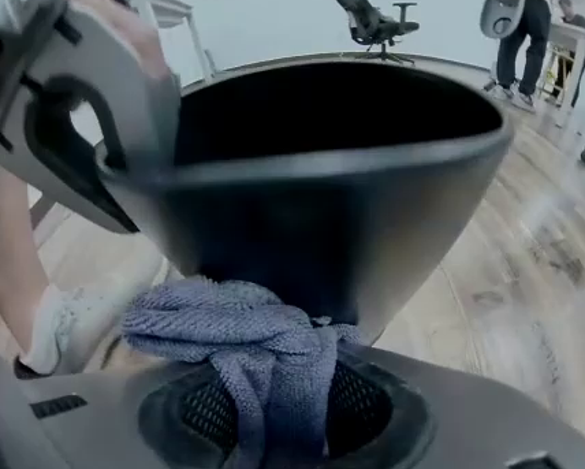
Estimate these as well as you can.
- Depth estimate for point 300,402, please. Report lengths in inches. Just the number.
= 2.5
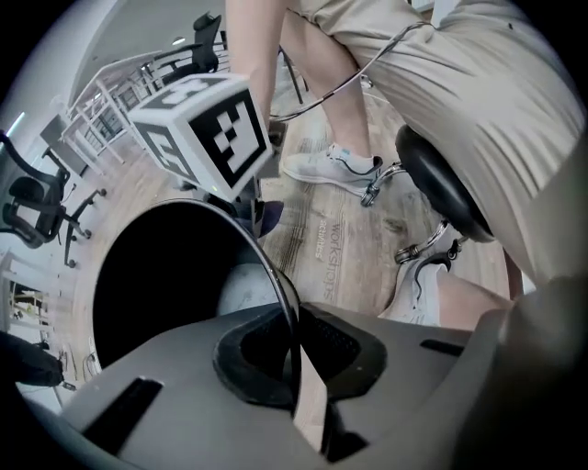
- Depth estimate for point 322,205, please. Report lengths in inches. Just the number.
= 15.2
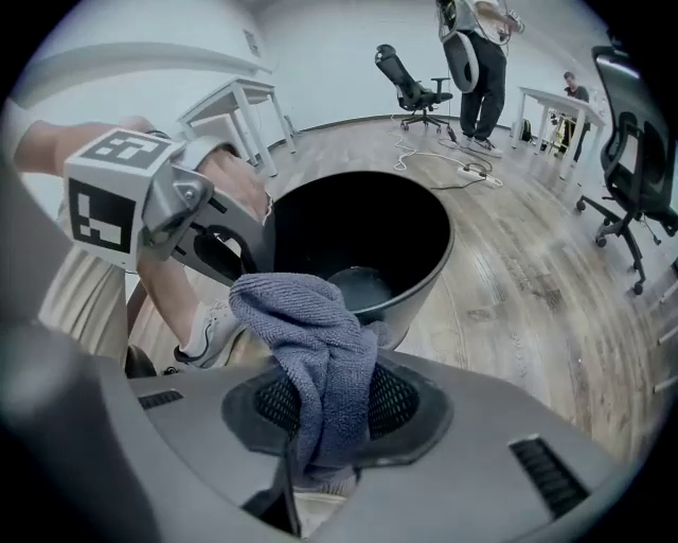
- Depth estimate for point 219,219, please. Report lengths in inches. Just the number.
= 4.0
